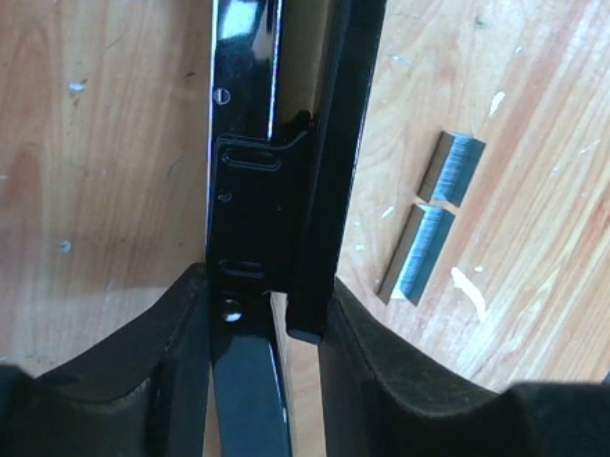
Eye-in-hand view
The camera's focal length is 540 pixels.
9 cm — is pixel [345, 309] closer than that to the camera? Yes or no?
No

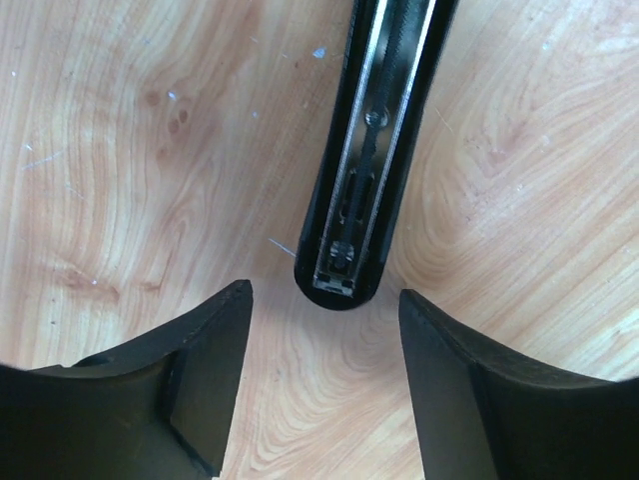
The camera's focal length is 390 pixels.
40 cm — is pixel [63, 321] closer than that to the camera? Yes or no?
Yes

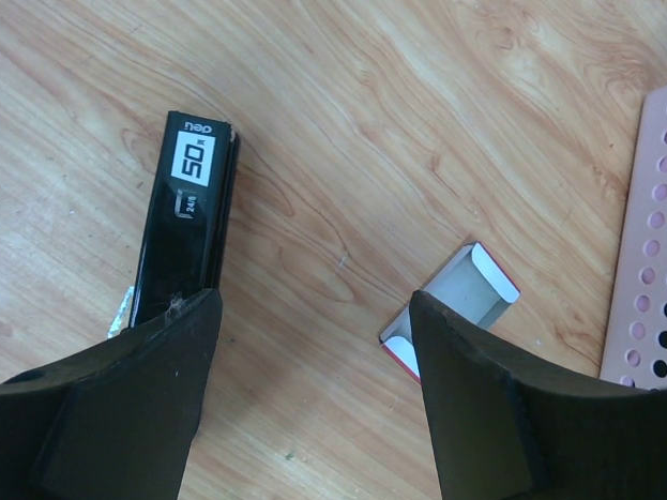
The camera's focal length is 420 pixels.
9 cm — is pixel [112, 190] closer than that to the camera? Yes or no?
No

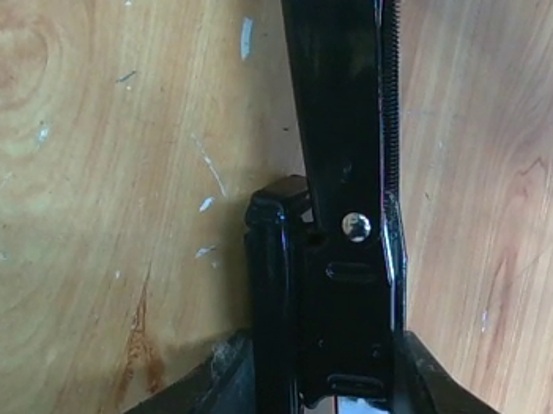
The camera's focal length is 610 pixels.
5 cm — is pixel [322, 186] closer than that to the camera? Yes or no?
No

